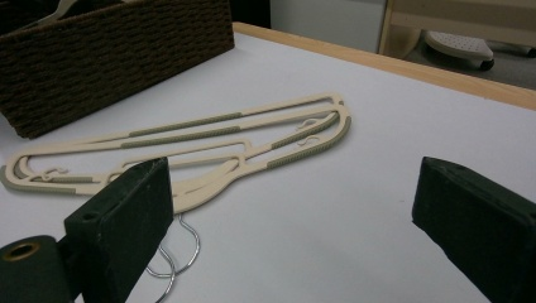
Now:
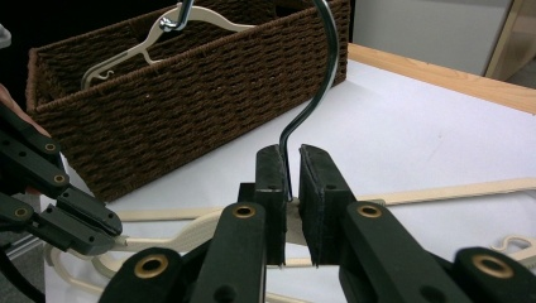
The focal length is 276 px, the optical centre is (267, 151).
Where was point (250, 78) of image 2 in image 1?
[149, 39]
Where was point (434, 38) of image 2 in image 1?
[336, 29]
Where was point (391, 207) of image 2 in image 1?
[247, 117]
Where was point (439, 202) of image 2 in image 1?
[277, 111]
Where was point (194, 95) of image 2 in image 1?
[100, 49]
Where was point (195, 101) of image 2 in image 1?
[102, 54]
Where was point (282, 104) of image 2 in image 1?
[180, 62]
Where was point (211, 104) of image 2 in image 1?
[116, 57]
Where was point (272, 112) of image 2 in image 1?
[172, 69]
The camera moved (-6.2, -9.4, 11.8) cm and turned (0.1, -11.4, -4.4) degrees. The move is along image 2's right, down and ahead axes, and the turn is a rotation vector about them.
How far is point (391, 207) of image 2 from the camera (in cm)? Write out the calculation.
In image 1: (247, 117)
Lens distortion: small
Without the rotation = (247, 117) rotated by (-0.1, 11.4, 4.4) degrees = (305, 118)
Shift in y = 118 - 207 = -89 px
Pixels from centre = 118 - 151 = -33 px
Depth = (focal length · move down - pixels from centre · move ahead) / shift = (276 · (-9.4) - (-33) · 11.8) / (-89) = (-2594.4 - (-389.4)) / (-89) = -2205 / (-89) = 24.8 cm
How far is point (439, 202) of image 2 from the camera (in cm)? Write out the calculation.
In image 1: (277, 111)
Lens distortion: small
Without the rotation = (277, 111) rotated by (-0.1, 11.4, 4.4) degrees = (336, 113)
Shift in x = 336 - 439 = -103 px
Pixels from centre = 336 - 267 = 69 px
Depth = (focal length · move right - pixels from centre · move ahead) / shift = (276 · (-6.2) - 69 · 11.8) / (-103) = (-1711.2 - 814.2) / (-103) = -2525.4 / (-103) = 24.5 cm
